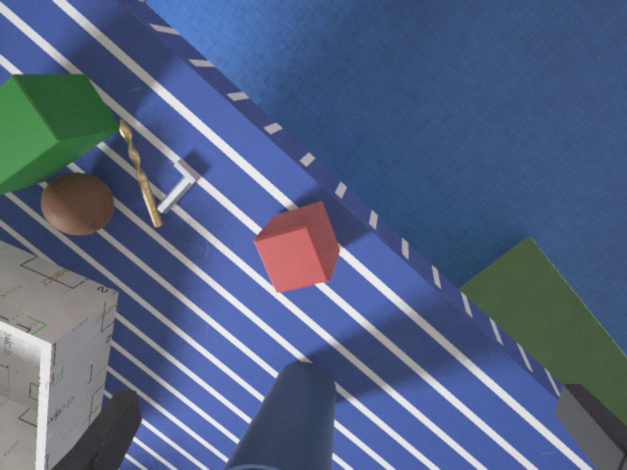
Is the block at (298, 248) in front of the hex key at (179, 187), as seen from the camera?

yes

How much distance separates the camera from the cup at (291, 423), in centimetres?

22.7 centimetres

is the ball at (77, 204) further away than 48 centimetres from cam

no

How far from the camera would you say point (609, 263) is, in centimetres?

100.3 centimetres

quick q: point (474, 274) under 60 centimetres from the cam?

no

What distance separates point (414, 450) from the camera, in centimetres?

29.6 centimetres

